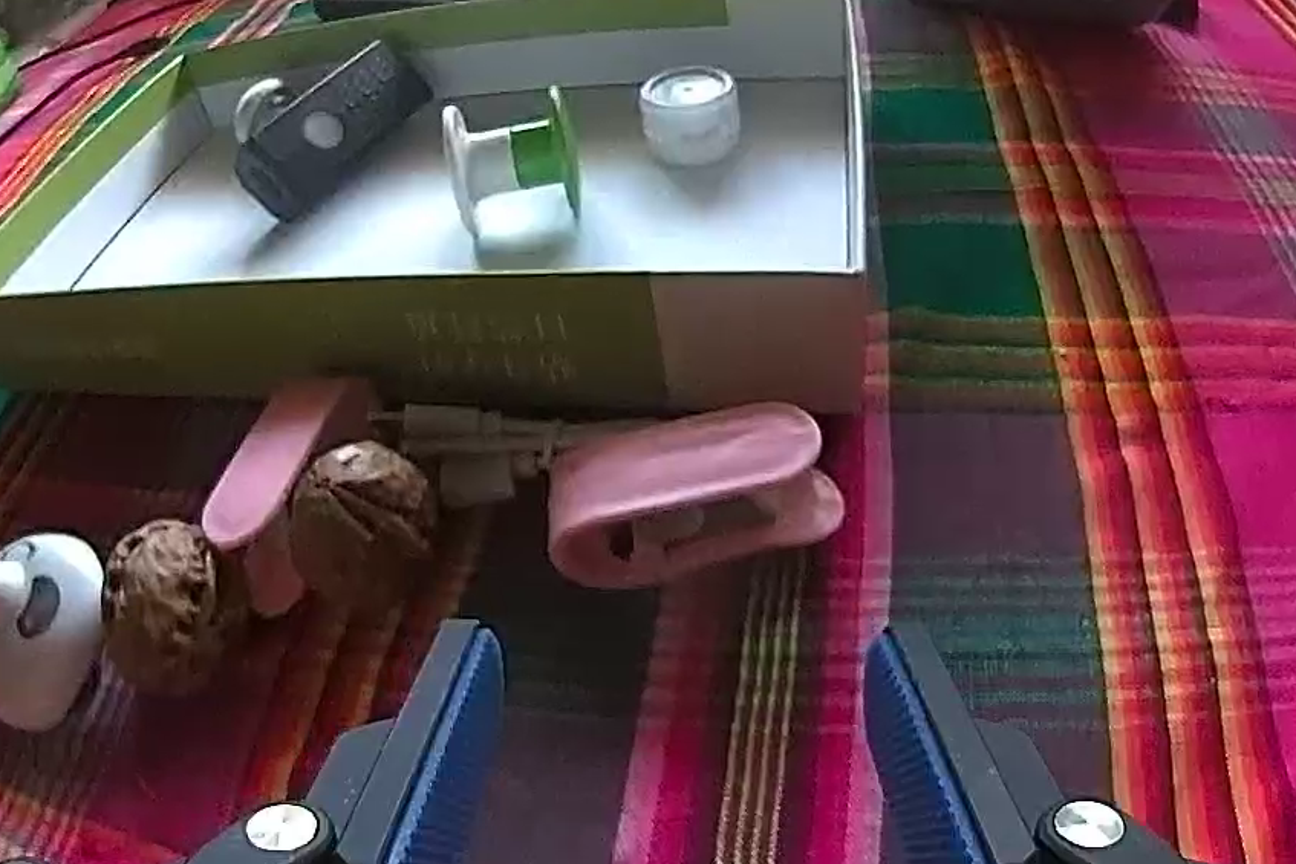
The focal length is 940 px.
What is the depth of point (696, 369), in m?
0.179
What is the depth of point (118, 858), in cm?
13.1
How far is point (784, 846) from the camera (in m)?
0.128
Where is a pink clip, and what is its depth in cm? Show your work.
Location: (695, 491)
Edges: (675, 421), (704, 569)
Apparent size = √((704 - 675)² + (569 - 421)²) = 151 px
Physical size ≈ 2.6 cm
Distance from the camera = focal length × physical size / apparent size = 940 × 2.6 / 151 = 16.2 cm
